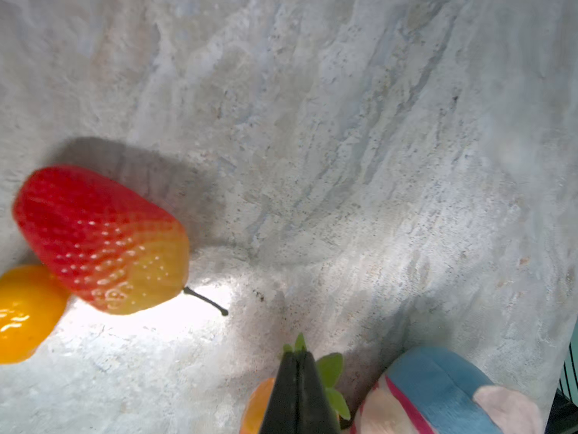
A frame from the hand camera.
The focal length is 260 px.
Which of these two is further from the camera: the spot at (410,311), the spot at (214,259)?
The spot at (410,311)

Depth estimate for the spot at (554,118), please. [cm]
Approximately 17.1 centimetres

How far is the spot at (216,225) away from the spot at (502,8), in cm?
Approximately 19.0 centimetres

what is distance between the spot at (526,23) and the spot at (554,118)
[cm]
Approximately 6.4 centimetres

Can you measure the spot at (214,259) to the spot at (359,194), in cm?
Approximately 8.2 centimetres

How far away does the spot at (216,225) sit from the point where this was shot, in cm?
Approximately 12.3 centimetres

